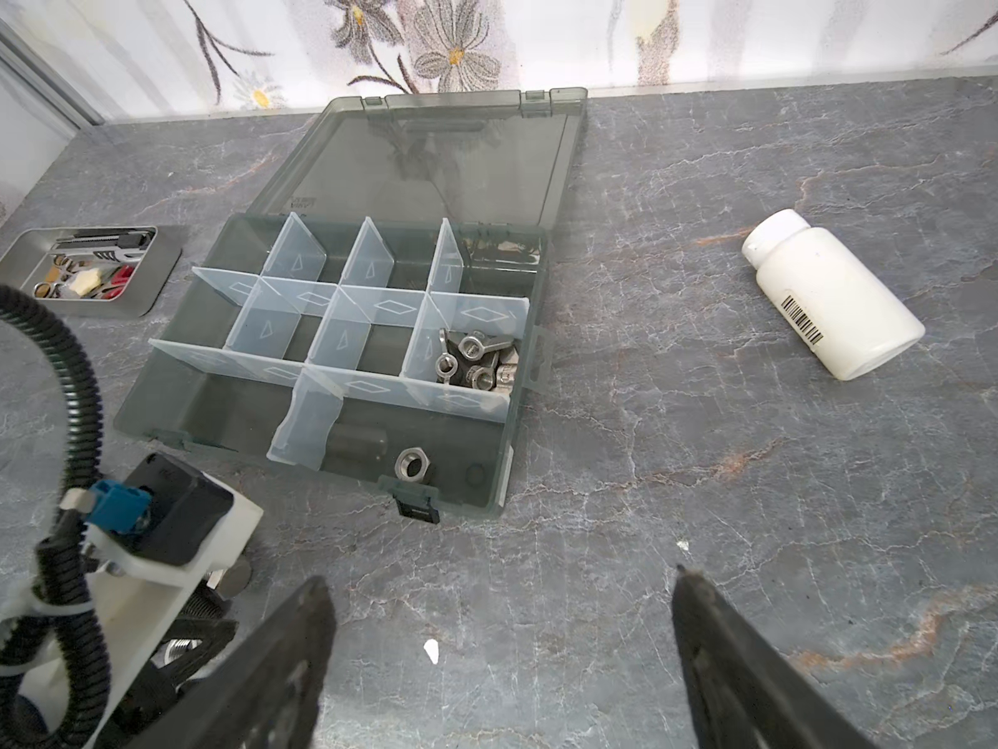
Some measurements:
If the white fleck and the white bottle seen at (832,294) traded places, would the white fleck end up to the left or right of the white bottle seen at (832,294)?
right
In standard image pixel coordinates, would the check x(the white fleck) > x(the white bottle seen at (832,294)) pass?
no
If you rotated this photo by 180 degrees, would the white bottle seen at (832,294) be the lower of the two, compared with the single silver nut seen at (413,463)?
yes
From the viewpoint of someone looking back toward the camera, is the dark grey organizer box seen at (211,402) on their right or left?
right
